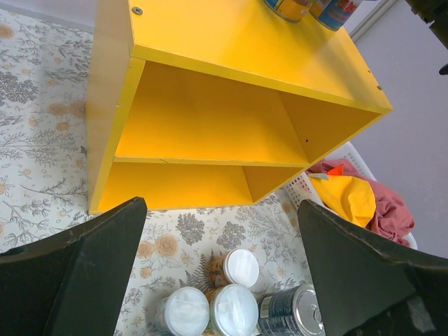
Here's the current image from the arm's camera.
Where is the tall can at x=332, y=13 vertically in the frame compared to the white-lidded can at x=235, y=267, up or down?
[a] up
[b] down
a
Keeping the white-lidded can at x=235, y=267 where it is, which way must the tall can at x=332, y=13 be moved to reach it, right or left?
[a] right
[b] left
b
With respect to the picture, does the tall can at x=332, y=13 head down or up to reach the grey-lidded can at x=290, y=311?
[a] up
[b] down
b
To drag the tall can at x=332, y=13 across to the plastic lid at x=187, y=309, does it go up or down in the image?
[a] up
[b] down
b
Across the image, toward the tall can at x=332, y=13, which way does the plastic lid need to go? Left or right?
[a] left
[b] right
b
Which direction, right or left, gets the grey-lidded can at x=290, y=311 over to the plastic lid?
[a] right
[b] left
b
